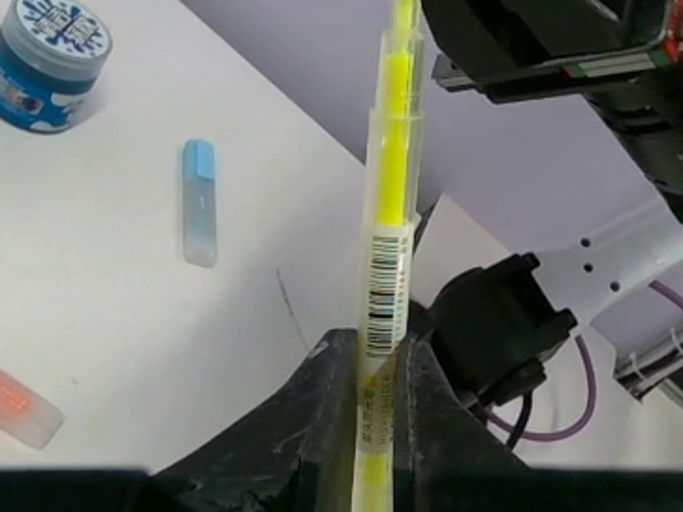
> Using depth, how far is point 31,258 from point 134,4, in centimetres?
31.6 centimetres.
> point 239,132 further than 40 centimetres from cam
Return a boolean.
True
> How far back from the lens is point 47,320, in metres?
0.438 metres.
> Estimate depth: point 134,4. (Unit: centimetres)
67.9 centimetres.
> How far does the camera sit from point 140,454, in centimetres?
42.0 centimetres.
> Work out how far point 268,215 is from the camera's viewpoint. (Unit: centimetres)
61.6 centimetres.
